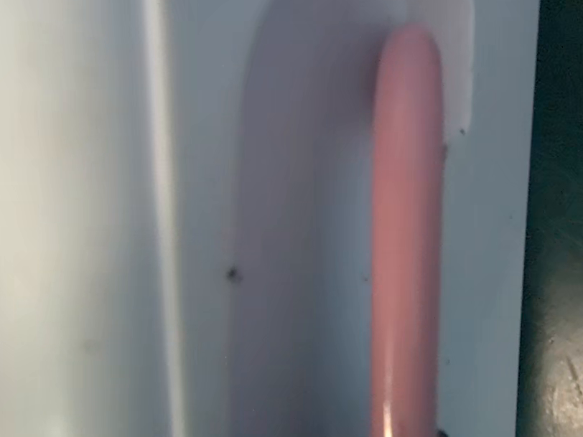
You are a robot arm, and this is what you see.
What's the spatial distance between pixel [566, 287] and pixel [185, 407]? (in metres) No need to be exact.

0.14 m

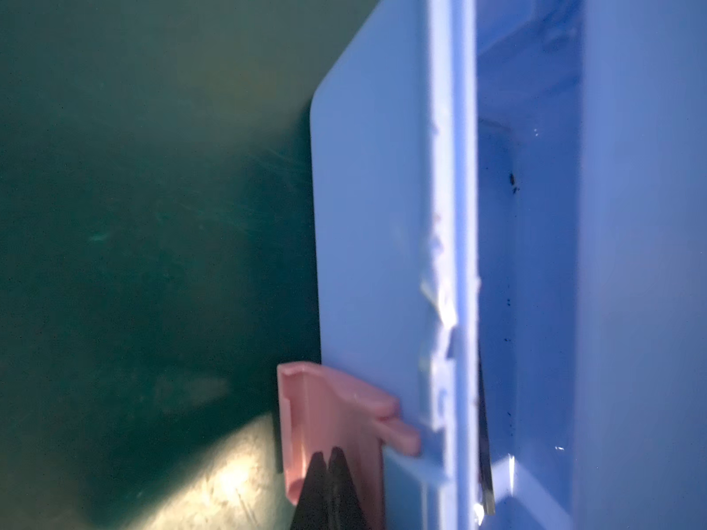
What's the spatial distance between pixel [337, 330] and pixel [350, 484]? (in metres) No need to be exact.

0.04 m

